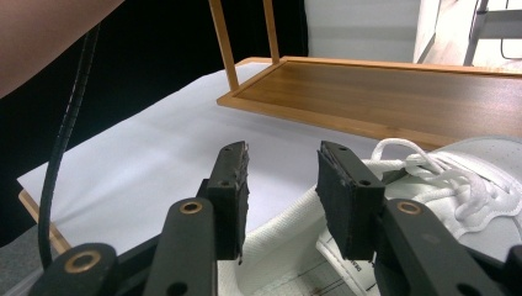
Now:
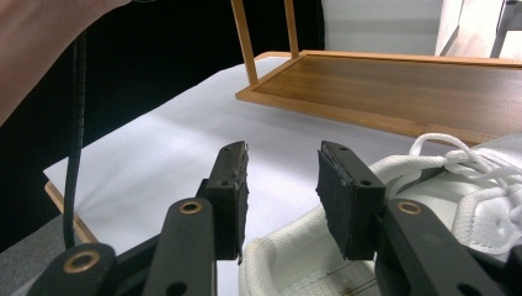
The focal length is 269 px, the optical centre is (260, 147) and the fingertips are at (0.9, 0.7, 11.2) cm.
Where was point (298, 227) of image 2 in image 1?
[267, 230]
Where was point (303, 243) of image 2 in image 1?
[273, 246]
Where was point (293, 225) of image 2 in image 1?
[262, 228]
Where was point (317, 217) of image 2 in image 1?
[285, 220]
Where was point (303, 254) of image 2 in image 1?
[274, 256]
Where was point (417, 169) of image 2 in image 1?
[379, 172]
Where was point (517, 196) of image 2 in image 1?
[465, 196]
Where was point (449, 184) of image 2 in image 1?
[410, 185]
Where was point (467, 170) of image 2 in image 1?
[424, 173]
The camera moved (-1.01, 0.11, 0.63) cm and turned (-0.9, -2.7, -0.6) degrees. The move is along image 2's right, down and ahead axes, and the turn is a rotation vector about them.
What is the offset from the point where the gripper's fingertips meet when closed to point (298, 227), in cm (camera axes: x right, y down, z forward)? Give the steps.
Same point in image 1: (267, 230)
Lens distortion: small
With the camera's turn undone = (267, 230) rotated by (0.9, 2.7, 0.6) degrees = (279, 226)
Shift in x = 279 − 298 = -19 px
Pixels from centre = 279 − 260 = 19 px
Depth = (focal length × move right − pixels from centre × move ahead) ÷ shift = (269 × (-1.01) − 19 × 0.63) ÷ (-19) = (-271.69 − 11.97) ÷ (-19) = -283.66 ÷ (-19) = 14.9 cm
Right of the camera = (x − centre x) × depth ÷ focal length = (298 − 260) × 14.9 ÷ 269 = 2.1 cm
Down from the camera = (y − centre y) × depth ÷ focal length = (227 − 147) × 14.9 ÷ 269 = 4.4 cm
Offset = (right, down, depth) − fingertips = (2.1, 4.4, 14.9) − (0.9, 0.7, 11.2) = (1.2, 3.7, 3.7) cm
Would closing now pinch that exact spot? no
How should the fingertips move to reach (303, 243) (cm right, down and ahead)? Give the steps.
Same point in image 1: (273, 246)
Lens distortion: small
With the camera's turn undone = (273, 246) rotated by (0.9, 2.7, 0.6) degrees = (285, 242)
Shift in x = 285 − 303 = -18 px
Pixels from centre = 285 − 260 = 25 px
Depth = (focal length × move right − pixels from centre × move ahead) ÷ shift = (269 × (-1.01) − 25 × 0.63) ÷ (-18) = (-271.69 − 15.75) ÷ (-18) = -287.44 ÷ (-18) = 16.0 cm
Right of the camera = (x − centre x) × depth ÷ focal length = (303 − 260) × 16.0 ÷ 269 = 2.6 cm
Down from the camera = (y − centre y) × depth ÷ focal length = (243 − 147) × 16.0 ÷ 269 = 5.7 cm
Offset = (right, down, depth) − fingertips = (2.6, 5.7, 16.0) − (0.9, 0.7, 11.2) = (1.7, 5.0, 4.8) cm
Would closing now pinch that exact spot? no
